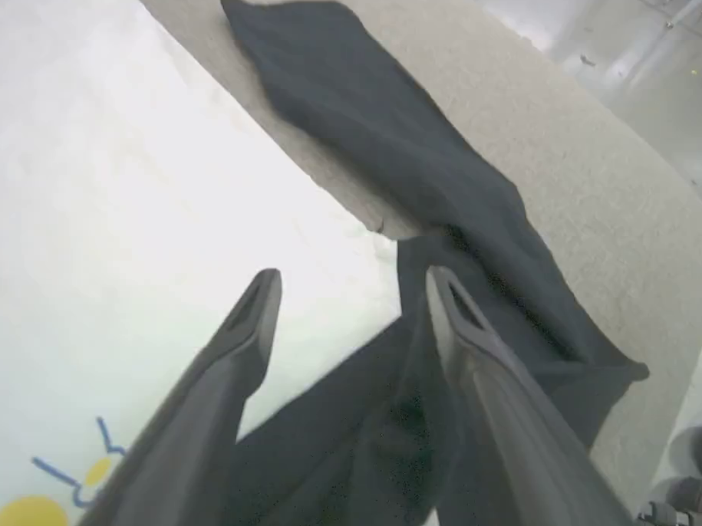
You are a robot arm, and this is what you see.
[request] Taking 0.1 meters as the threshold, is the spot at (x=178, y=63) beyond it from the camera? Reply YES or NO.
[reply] YES
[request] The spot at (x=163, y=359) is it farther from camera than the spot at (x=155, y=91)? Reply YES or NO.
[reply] NO
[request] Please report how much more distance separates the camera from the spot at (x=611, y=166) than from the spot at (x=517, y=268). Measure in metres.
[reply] 0.107 meters
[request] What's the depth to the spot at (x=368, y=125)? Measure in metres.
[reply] 0.234 meters
